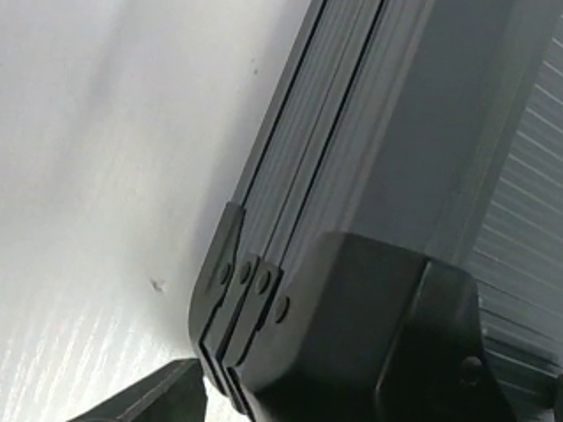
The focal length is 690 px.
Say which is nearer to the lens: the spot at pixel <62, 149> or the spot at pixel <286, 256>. spot at pixel <286, 256>
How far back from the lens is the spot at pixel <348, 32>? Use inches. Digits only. 6.8
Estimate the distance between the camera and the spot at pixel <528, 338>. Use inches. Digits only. 5.3
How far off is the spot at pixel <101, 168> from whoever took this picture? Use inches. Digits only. 7.8
